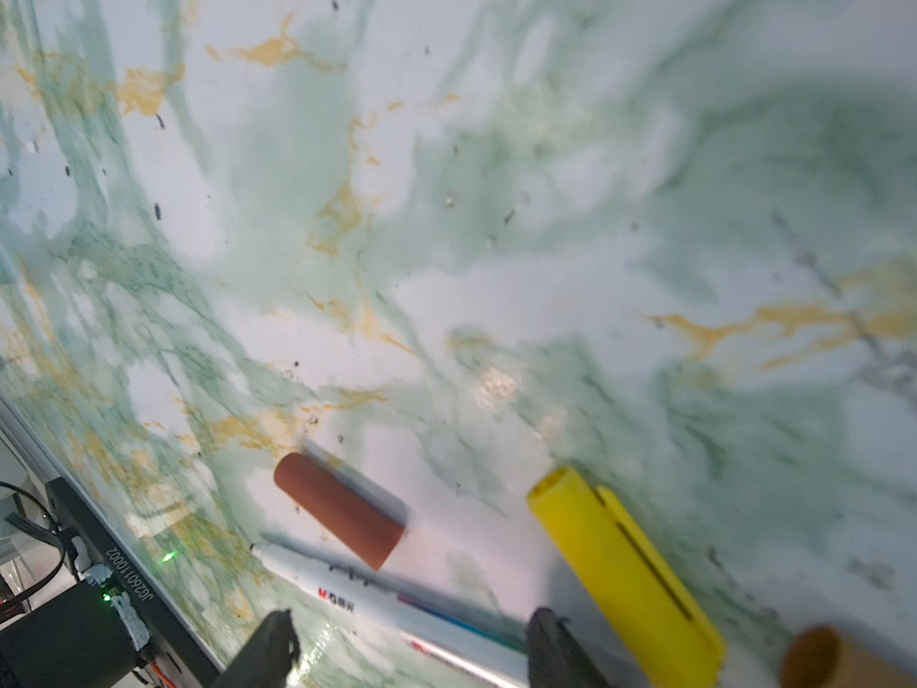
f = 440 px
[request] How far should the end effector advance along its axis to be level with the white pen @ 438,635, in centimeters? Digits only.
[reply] 1.1
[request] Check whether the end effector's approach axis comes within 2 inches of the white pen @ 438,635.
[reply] yes
